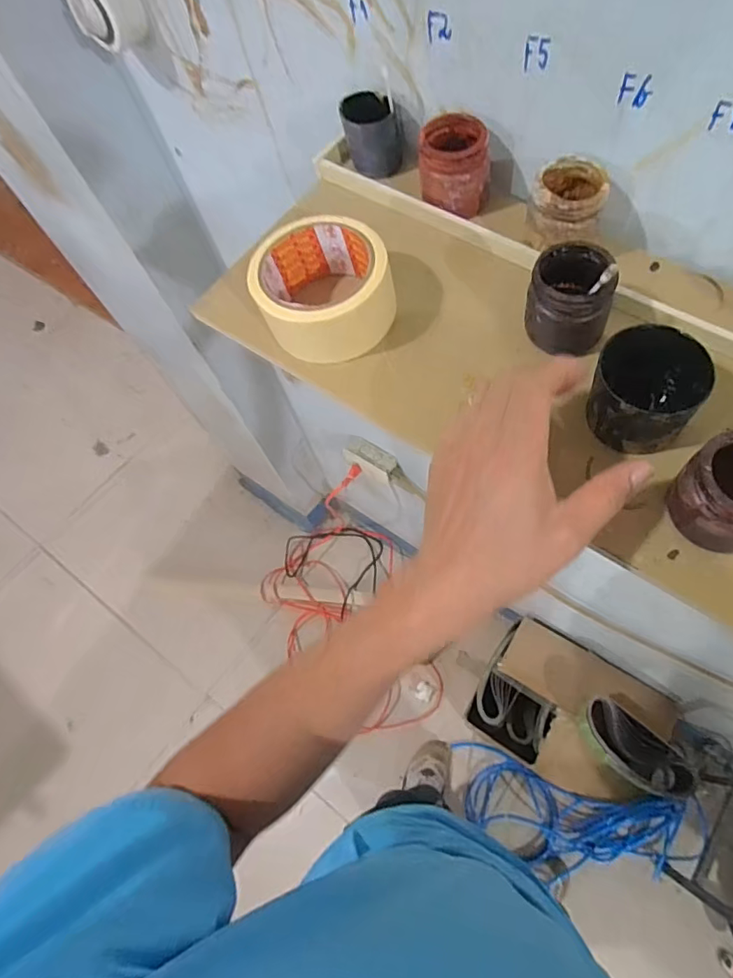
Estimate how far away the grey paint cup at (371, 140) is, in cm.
44.8
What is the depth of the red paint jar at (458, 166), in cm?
41.8
